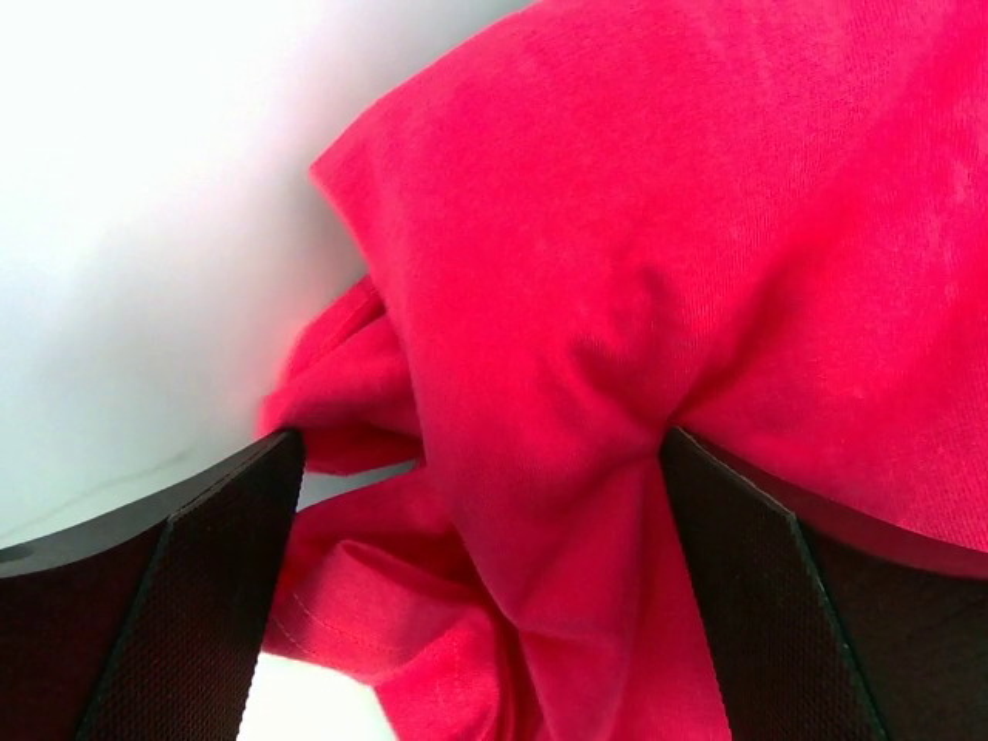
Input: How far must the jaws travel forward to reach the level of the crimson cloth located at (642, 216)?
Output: Approx. 0.5 in
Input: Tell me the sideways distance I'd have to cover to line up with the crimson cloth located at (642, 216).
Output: Right: 1.2 in
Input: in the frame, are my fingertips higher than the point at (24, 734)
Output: Yes
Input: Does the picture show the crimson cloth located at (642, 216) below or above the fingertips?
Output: Above
